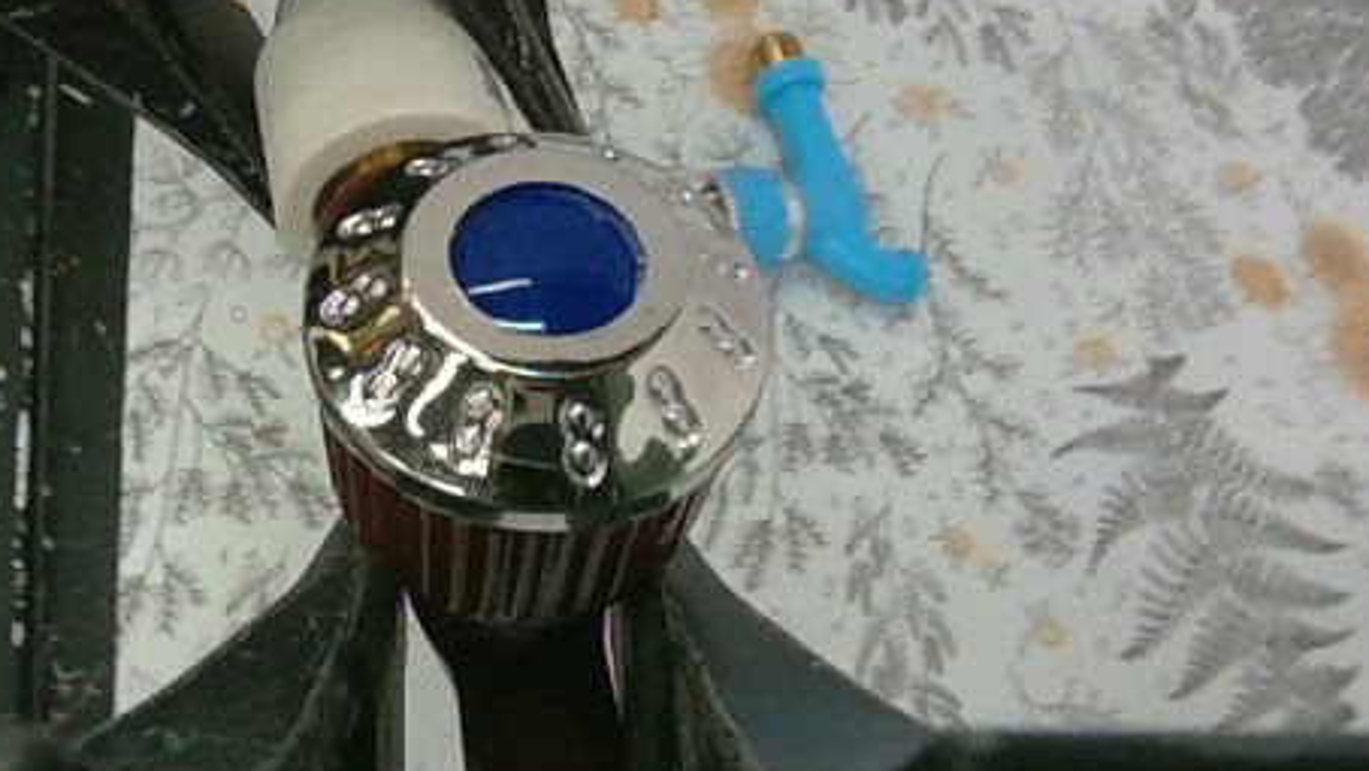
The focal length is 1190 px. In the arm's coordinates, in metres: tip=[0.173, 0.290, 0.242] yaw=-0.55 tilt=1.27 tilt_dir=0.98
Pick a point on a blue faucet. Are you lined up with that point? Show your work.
Blue faucet: at (805, 210)
Going straight down, the gripper lands at: (519, 518)
Error right in the image: about 0.126 m
Error up in the image: about 0.166 m
Image right, in the arm's axes = (cos(yaw), sin(yaw)) = (cos(-0.55), sin(-0.55)) = (0.853, -0.523)
Image up, in the arm's axes = (-sin(yaw), cos(yaw)) = (0.523, 0.853)
Move = error right * image right + error up * image up = 0.126 * (0.853, -0.523) + 0.166 * (0.523, 0.853) = (0.194, 0.076) m
Goal = tip + move = (0.173, 0.290) + (0.194, 0.076) = (0.367, 0.366) m
Length of the move = sqrt(0.194^2 + 0.076^2) = 0.208 m
Lined up (within 0.02 m)? 0.208 >= 0.02, so no
